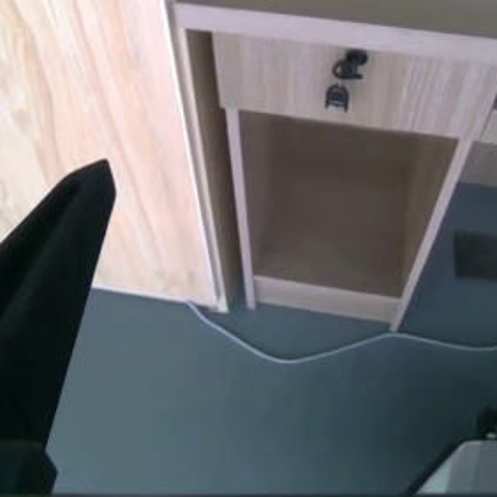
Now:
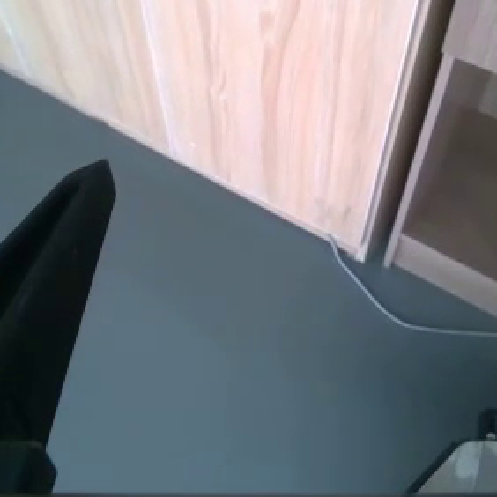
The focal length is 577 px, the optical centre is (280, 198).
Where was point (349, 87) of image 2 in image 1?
[140, 163]
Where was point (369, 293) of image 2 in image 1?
[243, 342]
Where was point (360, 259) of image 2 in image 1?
[223, 310]
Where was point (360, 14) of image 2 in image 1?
[120, 92]
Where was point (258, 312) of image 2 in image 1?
[132, 407]
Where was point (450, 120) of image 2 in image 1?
[261, 156]
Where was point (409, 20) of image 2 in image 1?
[173, 87]
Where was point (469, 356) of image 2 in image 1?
[357, 371]
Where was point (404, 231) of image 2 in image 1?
[256, 273]
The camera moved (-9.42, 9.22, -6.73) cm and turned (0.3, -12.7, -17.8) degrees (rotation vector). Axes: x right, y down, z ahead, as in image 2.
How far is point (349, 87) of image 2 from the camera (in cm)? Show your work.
Match in image 1: (140, 163)
Lens distortion: small
Corrected for the turn = (140, 163) rotated by (-0.3, 12.7, 17.8) degrees = (285, 146)
Disparity in x = 285 - 349 = -64 px
Pixels from centre = 285 - 280 = 5 px
Depth = (focal length · move right - pixels from centre · move ahead) / disparity = (577 · (-9.42) - 5 · (-6.73)) / (-64) = (-5435.34 - (-33.65)) / (-64) = -5401.69 / (-64) = 84.4 cm
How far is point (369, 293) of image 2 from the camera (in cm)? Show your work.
Match in image 1: (243, 342)
Lens distortion: small
Corrected for the turn = (243, 342) rotated by (-0.3, 12.7, 17.8) degrees = (326, 347)
Disparity in y = 347 - 293 = 54 px
Pixels from centre = 347 - 198 = 149 px
Depth = (focal length · move down - pixels from centre · move ahead) / disparity = (577 · 9.22 - 149 · (-6.73)) / 54 = (5319.94 - (-1002.77)) / 54 = 6322.71 / 54 = 117.1 cm
